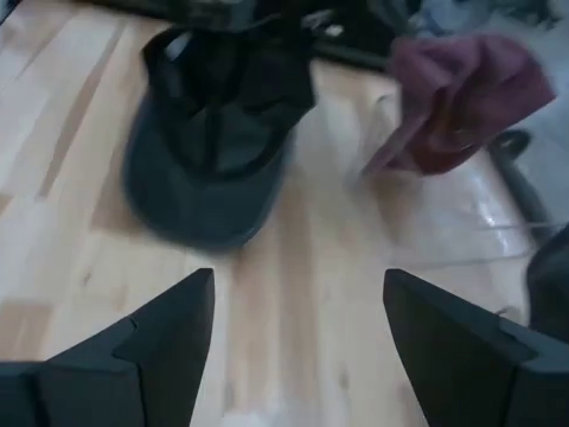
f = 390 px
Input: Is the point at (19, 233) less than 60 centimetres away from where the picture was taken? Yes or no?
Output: yes
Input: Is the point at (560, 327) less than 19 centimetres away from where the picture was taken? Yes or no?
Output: no
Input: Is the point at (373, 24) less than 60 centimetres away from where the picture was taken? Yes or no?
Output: yes
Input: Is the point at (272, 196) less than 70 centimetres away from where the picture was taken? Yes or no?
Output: yes
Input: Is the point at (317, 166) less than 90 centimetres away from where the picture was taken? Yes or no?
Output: yes
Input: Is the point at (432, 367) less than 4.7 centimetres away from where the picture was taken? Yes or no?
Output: no
